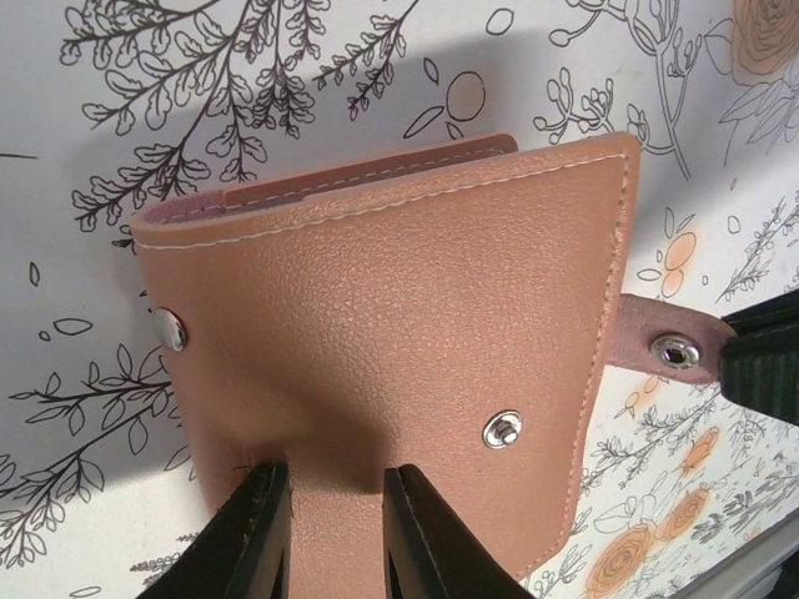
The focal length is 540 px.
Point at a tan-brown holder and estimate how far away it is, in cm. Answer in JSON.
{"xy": [391, 287], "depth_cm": 8.2}
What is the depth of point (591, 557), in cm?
20.3
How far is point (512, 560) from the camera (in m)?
0.128
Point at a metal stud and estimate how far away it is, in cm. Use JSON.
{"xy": [166, 325], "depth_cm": 7.7}
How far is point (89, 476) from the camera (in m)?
0.092
